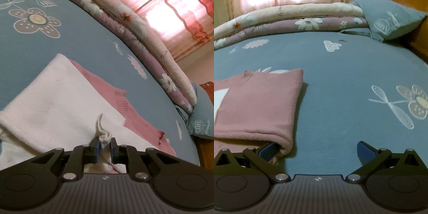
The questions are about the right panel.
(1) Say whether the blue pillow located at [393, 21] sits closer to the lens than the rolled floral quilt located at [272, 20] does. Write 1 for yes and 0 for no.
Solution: 1
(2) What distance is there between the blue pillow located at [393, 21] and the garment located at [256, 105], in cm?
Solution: 74.6 centimetres
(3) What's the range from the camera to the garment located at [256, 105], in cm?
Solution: 16.3 centimetres
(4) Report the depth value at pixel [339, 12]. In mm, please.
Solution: 598 millimetres
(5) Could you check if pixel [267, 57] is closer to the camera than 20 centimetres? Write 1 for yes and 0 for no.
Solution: 0
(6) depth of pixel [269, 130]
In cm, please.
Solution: 12.3 centimetres
